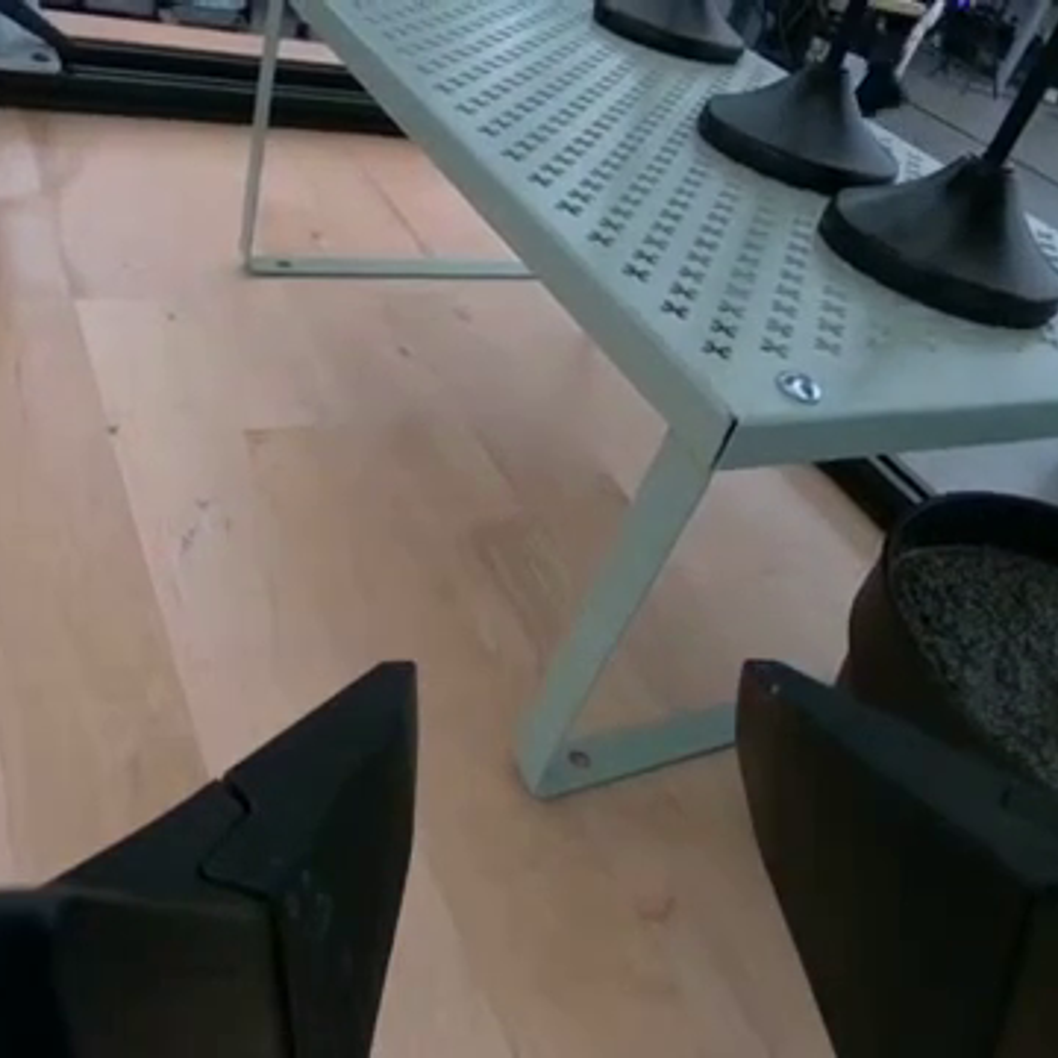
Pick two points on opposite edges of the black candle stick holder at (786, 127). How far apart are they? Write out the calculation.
Real size ~ 5.0 cm
Opposite edges: (702, 124), (855, 95)
Size in the image = sqrt((855 - 702)**2 + (124 - 95)**2) = 156 px
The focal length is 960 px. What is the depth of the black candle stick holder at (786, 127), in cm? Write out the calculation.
Depth = focal length * real size / size in the image = 960 * 5.0 / 156 = 30.8 cm
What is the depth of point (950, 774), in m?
0.075
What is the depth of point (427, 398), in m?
0.409
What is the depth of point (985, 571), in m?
0.258
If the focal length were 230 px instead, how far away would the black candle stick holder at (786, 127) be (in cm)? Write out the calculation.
Depth = focal length * real size / size in the image = 230 * 5.0 / 156 = 7.4 cm
